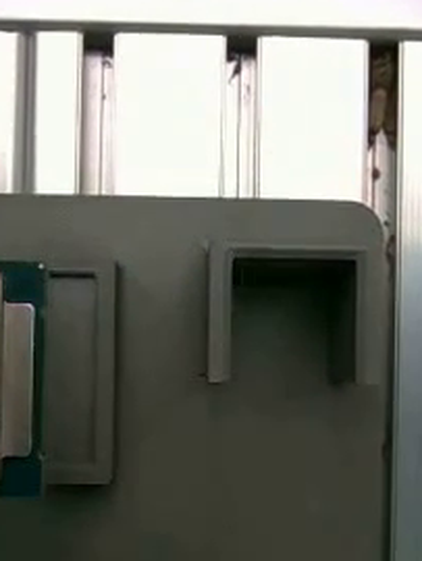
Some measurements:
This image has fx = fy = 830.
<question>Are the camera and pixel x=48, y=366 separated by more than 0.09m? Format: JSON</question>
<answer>{"answer": true}</answer>
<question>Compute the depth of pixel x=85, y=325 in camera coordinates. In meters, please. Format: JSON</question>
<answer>{"answer_m": 0.209}</answer>
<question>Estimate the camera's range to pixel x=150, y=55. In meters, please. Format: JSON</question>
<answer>{"answer_m": 0.233}</answer>
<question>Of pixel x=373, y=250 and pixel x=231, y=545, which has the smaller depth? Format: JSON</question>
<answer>{"answer": "pixel x=373, y=250"}</answer>
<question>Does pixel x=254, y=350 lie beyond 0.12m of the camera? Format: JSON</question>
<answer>{"answer": true}</answer>
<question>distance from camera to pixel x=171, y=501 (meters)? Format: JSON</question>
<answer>{"answer_m": 0.217}</answer>
